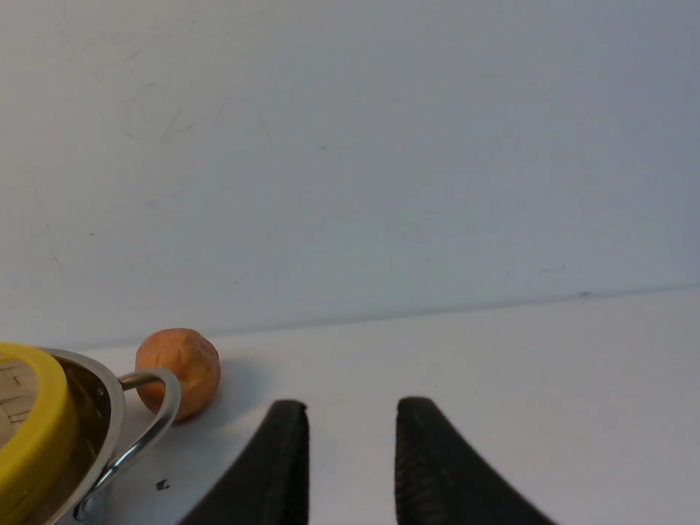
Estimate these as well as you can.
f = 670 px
Of point (x=463, y=453) and point (x=491, y=215), which is a longer way from the camera?
Point (x=491, y=215)
Please estimate how far point (x=260, y=360) lies from point (x=88, y=467).
8.5 in
Is point (x=347, y=189) or is point (x=88, y=467) the farther one from the camera?
Point (x=347, y=189)
How far is point (x=260, y=360) from me, looking through this camera?
22.2 in
How far would I have to move to get from point (x=269, y=451) to point (x=463, y=453) in a straight line?
1.1 in
